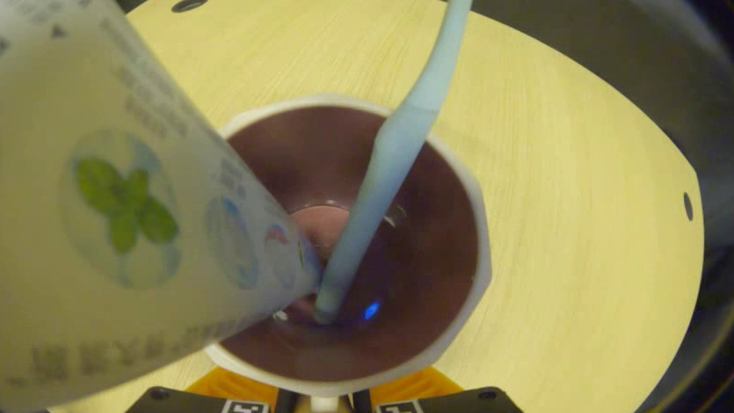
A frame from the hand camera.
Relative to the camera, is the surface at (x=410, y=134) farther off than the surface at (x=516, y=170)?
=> No
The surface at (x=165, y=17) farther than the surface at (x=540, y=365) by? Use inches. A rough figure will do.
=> Seen from the camera, the surface at (x=165, y=17) lies further off than the surface at (x=540, y=365) by about 1in.
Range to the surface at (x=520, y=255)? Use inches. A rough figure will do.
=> From where the picture was taken, the surface at (x=520, y=255) is about 7in away.
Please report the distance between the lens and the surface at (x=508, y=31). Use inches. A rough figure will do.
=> Along the camera's viewing axis, the surface at (x=508, y=31) is 9in out.
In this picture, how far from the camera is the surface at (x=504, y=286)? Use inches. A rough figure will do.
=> The z-distance from the camera to the surface at (x=504, y=286) is 6in.
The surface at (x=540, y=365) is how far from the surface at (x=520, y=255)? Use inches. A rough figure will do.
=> Between the surface at (x=520, y=255) and the surface at (x=540, y=365), the distance is 4in.
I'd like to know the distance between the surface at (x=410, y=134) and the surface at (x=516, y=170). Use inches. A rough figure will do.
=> The real-world distance between the surface at (x=410, y=134) and the surface at (x=516, y=170) is approximately 6in.
